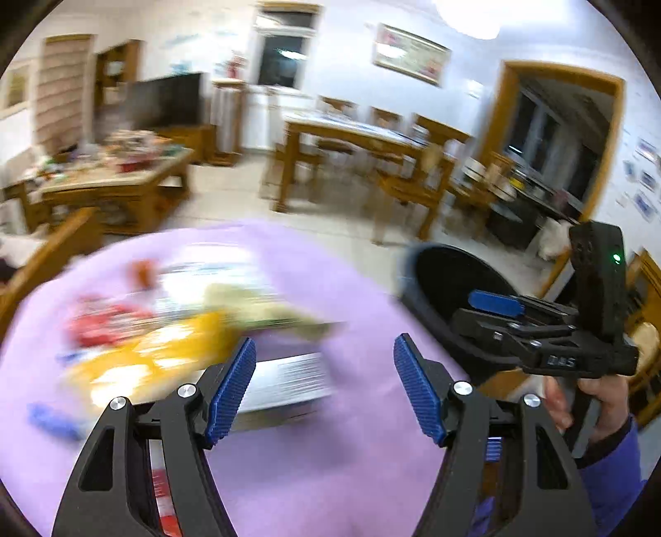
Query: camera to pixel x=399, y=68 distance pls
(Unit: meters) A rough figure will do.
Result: Around 2.34 m.
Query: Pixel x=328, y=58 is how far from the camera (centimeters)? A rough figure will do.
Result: Depth: 230 cm.
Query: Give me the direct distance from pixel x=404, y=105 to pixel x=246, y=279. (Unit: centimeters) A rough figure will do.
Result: About 345 cm.
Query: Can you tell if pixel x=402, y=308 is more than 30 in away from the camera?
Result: no
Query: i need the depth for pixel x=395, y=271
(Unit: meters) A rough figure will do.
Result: It's 1.63 m away.
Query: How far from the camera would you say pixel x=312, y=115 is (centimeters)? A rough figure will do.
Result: Approximately 168 cm.
